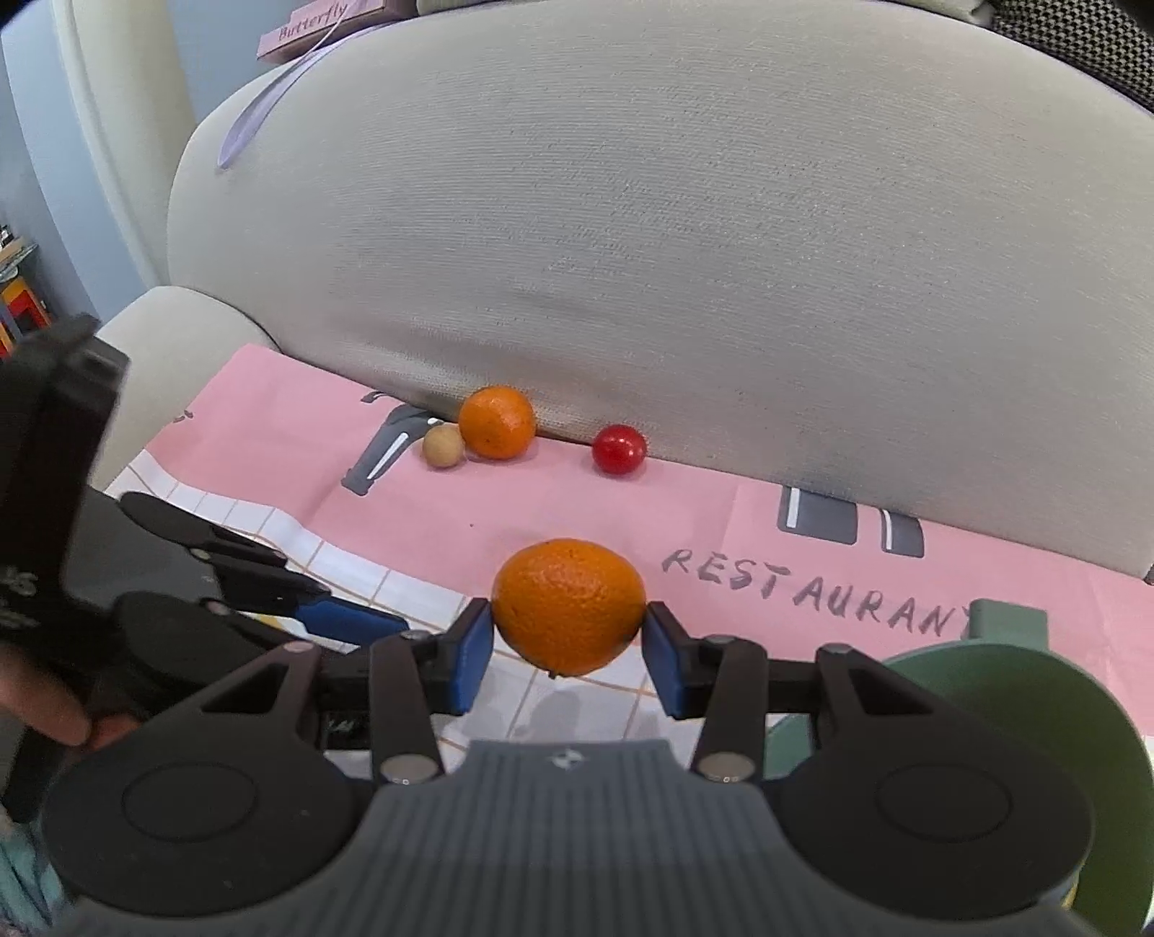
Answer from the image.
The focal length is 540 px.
- Where the small red tomato seen at 619,447 is the reference, is the pink cloth seen at 274,431 right or left of it in the photo?
Options: left | right
- left
- With the gripper camera view in mind, would the small red tomato seen at 619,447 be narrower than 68 mm?
Options: No | Yes
- Yes
